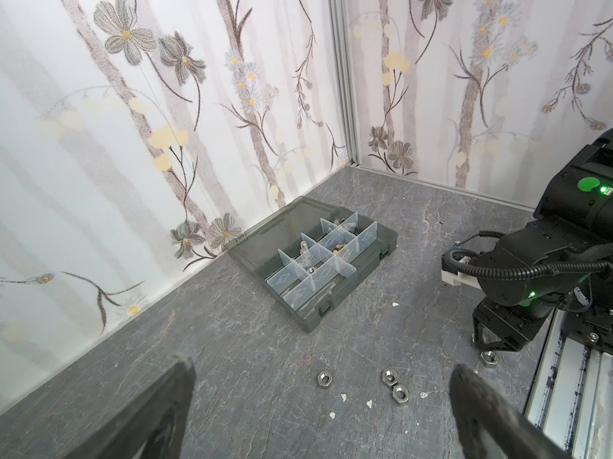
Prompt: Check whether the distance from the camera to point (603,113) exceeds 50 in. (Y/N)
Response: N

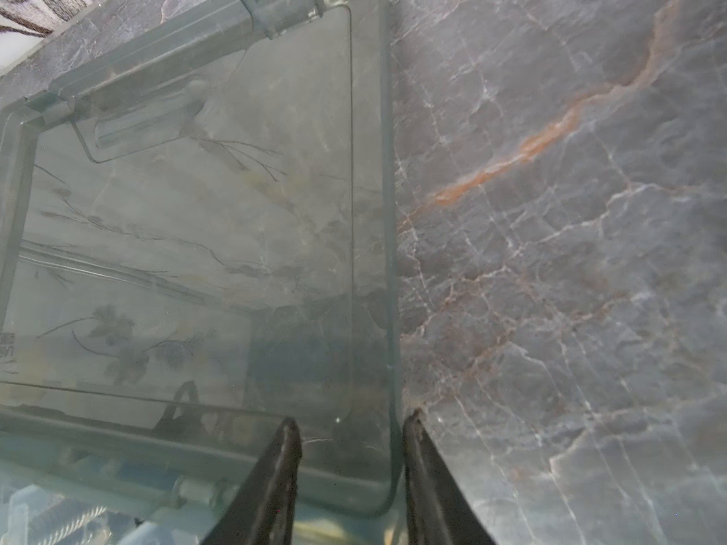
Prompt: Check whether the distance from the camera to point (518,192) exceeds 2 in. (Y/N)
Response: Y

